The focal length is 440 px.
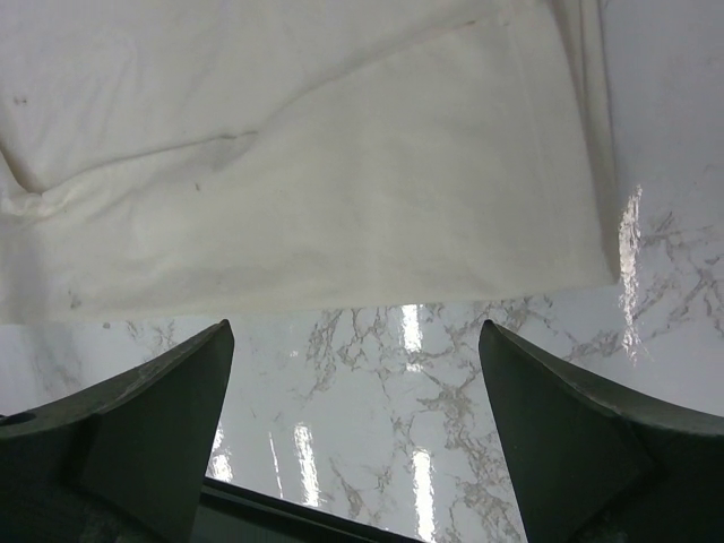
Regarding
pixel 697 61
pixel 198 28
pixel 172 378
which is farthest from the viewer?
pixel 198 28

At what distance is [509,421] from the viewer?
121 mm

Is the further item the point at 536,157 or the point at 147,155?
the point at 147,155

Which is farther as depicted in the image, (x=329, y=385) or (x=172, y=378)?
(x=329, y=385)

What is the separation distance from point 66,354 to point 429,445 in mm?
380

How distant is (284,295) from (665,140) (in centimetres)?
22.7

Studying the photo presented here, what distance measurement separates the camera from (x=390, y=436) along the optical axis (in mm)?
295

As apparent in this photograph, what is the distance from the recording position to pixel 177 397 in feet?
0.34

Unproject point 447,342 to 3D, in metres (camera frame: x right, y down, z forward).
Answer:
(0.051, 0.041, 0.259)

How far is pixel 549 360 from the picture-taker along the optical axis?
0.11 meters

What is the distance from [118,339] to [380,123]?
314 millimetres

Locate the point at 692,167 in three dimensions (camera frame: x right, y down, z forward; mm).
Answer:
(143, -45, 188)

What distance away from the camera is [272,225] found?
29.0cm

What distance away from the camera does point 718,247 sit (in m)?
0.19

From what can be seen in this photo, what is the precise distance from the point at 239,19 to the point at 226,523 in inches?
15.95

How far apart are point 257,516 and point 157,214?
267mm

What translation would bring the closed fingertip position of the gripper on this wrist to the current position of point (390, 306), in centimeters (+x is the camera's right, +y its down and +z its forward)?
(2.1, -0.1, 12.0)

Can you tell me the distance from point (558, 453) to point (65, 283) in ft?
1.48

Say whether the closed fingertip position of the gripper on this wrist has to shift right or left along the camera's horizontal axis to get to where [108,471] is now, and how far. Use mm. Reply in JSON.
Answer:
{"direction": "left", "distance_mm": 42}

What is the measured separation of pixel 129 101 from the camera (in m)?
0.32

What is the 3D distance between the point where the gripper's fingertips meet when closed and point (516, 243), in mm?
119

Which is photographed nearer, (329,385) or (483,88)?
(483,88)

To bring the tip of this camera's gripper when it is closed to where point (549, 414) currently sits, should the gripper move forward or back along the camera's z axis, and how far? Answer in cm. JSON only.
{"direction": "back", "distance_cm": 5.3}

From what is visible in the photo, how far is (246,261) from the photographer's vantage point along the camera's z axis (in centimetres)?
30.8

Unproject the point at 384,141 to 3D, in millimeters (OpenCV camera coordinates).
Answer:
(13, -72, 243)

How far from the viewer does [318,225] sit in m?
0.28

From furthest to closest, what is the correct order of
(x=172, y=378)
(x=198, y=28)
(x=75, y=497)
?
(x=198, y=28), (x=172, y=378), (x=75, y=497)
